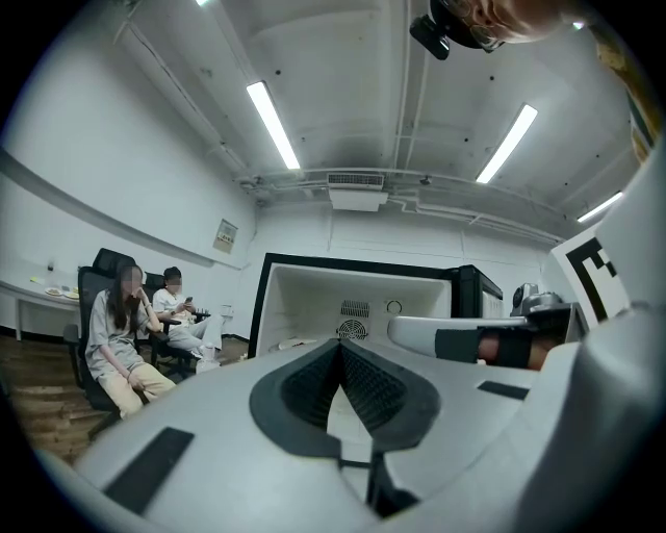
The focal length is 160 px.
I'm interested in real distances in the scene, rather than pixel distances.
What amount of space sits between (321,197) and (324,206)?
217 millimetres

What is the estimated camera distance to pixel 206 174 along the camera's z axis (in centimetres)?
181.0

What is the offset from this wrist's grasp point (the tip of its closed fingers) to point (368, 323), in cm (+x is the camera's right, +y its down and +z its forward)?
(9.2, 12.2, 33.9)

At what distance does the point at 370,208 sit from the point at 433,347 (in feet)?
9.451

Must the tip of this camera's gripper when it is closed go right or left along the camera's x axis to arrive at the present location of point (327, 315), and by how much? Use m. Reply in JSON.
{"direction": "left", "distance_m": 0.034}

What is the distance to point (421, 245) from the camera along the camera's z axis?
8.579 ft

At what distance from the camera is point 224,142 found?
63.53 inches

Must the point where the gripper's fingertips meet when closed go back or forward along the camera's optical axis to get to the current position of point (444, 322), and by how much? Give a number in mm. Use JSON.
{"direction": "back", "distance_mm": 26}

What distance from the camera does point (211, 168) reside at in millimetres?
1864

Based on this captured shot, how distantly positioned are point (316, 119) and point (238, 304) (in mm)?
3501

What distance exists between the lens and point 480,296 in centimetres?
20.2

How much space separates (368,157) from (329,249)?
1.716 meters

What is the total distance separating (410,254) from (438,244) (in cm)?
60.4

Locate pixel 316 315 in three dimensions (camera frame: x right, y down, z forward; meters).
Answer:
(-0.058, 0.161, 0.476)

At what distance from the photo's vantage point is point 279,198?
10.444 ft

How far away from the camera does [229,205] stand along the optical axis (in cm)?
241.9

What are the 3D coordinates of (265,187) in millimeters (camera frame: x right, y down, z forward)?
(-1325, -1465, 2669)

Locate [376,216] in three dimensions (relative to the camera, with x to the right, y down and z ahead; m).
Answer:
(0.773, -0.931, 2.864)

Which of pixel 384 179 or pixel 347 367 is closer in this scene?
pixel 347 367

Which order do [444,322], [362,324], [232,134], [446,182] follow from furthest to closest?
1. [446,182]
2. [232,134]
3. [362,324]
4. [444,322]

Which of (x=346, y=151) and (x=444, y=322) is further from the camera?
(x=346, y=151)

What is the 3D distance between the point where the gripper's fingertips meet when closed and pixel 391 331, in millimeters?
37

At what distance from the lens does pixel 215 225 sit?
2213mm

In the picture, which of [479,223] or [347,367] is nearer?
[347,367]

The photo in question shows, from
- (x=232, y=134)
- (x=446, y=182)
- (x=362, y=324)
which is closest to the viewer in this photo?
(x=362, y=324)

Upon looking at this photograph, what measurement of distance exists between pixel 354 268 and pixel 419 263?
8.810 ft

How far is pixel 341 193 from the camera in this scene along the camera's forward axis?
7.881 feet
